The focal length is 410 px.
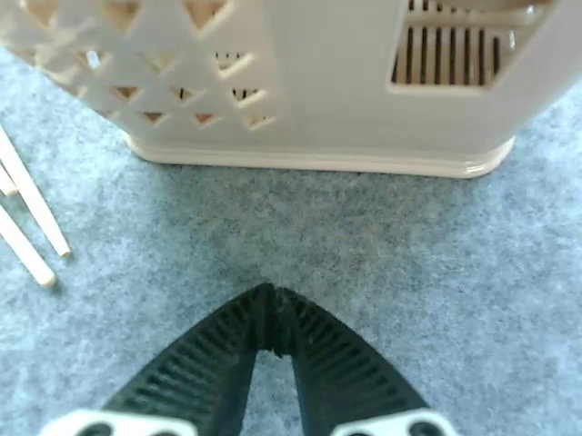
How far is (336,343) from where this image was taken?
101mm

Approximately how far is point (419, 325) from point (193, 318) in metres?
0.08

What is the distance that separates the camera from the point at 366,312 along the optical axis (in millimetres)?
139

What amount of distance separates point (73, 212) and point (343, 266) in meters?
0.10

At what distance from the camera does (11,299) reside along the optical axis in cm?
15.1

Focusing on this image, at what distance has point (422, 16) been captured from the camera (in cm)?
14.8

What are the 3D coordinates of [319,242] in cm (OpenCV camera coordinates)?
(0.6, 0.8, 14.5)

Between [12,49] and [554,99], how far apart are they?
123mm

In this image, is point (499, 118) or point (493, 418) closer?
point (499, 118)

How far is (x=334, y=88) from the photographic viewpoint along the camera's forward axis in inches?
3.75

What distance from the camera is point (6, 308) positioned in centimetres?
15.0

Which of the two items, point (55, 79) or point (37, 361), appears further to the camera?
point (37, 361)

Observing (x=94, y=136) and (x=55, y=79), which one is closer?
(x=55, y=79)

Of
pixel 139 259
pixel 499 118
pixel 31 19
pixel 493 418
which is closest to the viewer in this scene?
pixel 31 19

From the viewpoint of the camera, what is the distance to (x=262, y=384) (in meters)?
0.14

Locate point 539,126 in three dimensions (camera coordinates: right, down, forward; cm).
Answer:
(8.5, -3.3, 14.6)

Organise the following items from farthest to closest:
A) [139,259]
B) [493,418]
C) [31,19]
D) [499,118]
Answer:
[139,259]
[493,418]
[499,118]
[31,19]

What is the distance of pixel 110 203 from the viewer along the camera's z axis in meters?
0.15

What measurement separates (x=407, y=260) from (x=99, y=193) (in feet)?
0.38

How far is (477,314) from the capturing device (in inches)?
5.35

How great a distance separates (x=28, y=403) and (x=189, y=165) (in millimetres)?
100

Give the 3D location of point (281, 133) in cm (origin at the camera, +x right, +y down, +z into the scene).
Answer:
(-0.6, -2.6, 12.6)

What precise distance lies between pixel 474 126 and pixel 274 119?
54 mm
